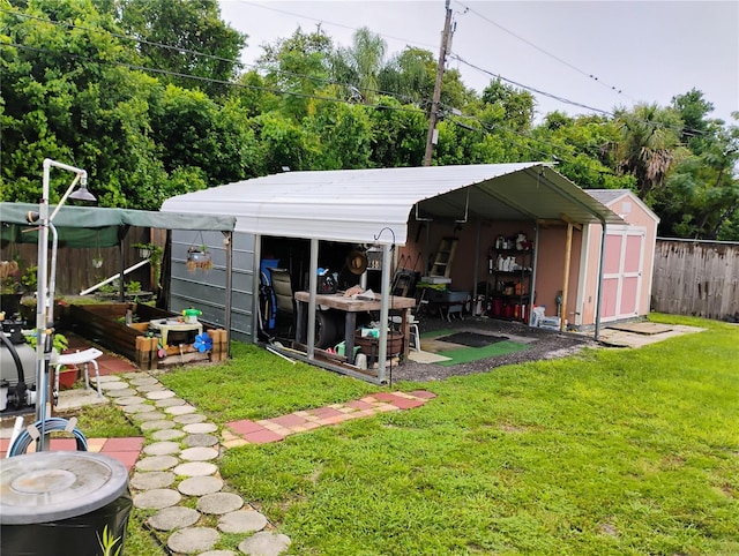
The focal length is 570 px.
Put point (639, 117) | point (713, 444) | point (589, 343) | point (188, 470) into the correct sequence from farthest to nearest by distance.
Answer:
point (639, 117)
point (589, 343)
point (713, 444)
point (188, 470)

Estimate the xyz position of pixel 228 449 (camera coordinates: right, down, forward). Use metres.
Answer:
(-1.02, 1.24, 4.10)

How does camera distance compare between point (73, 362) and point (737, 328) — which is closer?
point (73, 362)

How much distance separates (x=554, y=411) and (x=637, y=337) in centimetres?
547

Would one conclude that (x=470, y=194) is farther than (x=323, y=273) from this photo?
Yes

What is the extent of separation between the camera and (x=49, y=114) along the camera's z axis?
9.66m

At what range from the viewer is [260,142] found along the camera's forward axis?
15.6 meters

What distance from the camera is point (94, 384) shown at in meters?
5.59

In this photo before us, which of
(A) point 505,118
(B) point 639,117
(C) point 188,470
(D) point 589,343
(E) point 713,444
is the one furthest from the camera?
(A) point 505,118

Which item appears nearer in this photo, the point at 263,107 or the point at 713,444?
the point at 713,444

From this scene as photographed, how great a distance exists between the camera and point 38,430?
2660 mm

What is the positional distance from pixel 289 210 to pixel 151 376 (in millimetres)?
2671

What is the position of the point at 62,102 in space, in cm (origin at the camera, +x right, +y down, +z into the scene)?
(-513, -294, 946)

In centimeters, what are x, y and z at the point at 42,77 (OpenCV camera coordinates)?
(-560, -343, 969)

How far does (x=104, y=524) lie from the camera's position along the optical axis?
2.07 metres

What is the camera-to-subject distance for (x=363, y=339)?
268 inches

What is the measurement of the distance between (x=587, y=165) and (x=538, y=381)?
14.6m

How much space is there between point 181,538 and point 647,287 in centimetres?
1165

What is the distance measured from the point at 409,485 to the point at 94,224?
412 cm

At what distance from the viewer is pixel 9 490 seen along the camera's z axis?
6.61 feet

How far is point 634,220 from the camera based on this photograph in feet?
37.4

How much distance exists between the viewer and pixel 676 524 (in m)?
3.32

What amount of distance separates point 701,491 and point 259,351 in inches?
205
